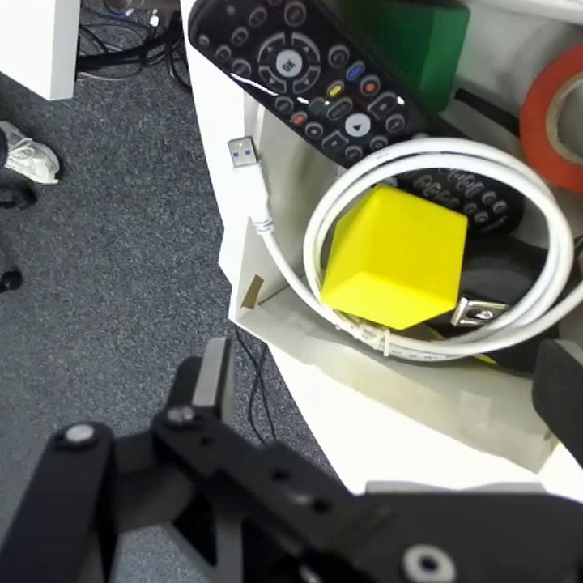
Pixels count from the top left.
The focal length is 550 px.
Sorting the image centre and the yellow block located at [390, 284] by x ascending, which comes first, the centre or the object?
the centre
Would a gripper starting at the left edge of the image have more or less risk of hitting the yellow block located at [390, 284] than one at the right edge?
less
